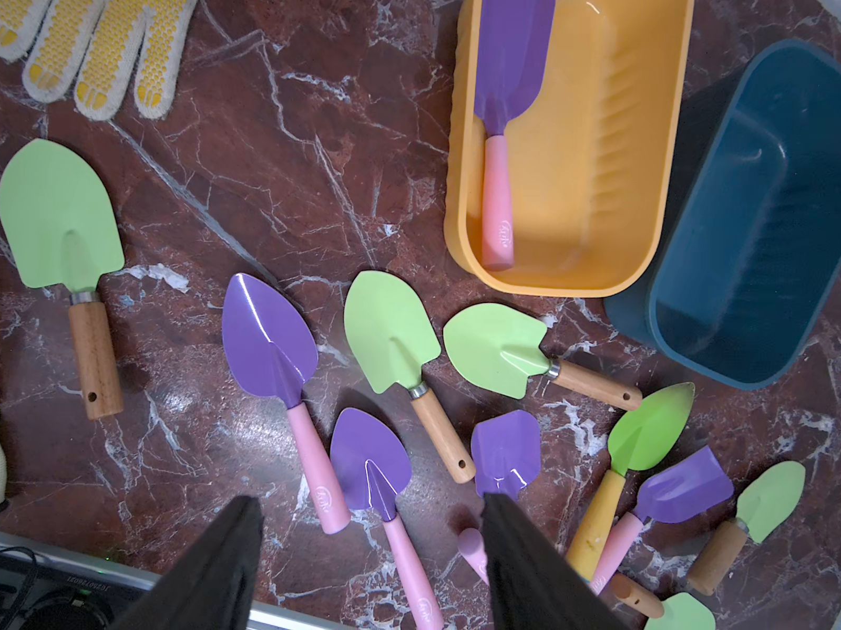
left-right and up-down from the tool axis to the yellow tub seen at <590, 143> (inches):
right by 7.8; up by 2.9
lateral correction for the purple shovel seen at <272, 353>:
left
